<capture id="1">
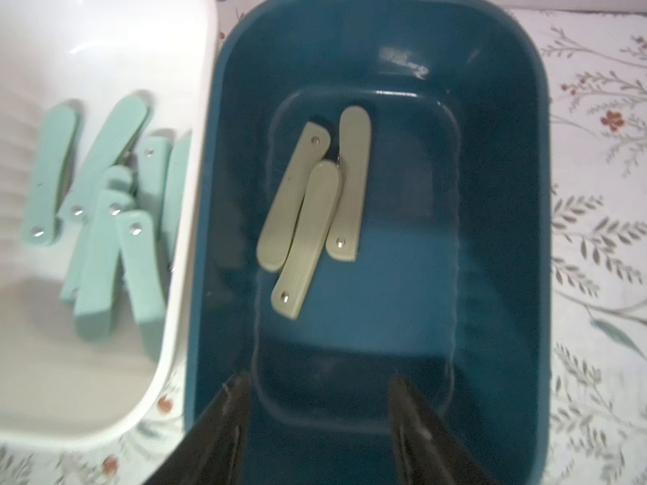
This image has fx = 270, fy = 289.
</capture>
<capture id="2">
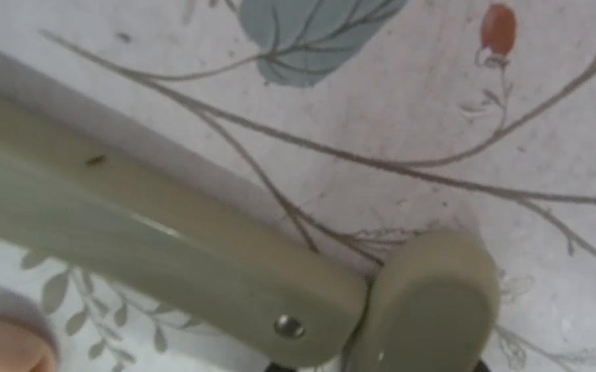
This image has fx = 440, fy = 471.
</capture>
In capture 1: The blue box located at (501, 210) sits 0.154 metres from the camera.
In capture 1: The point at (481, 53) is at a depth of 0.154 metres.
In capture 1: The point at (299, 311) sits 0.190 metres from the camera.
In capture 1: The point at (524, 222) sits 0.138 metres from the camera.
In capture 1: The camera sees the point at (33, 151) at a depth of 0.193 metres.
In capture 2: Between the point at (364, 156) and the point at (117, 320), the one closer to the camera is the point at (364, 156).
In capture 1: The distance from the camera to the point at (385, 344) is 0.189 metres.
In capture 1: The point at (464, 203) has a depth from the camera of 0.187 metres.
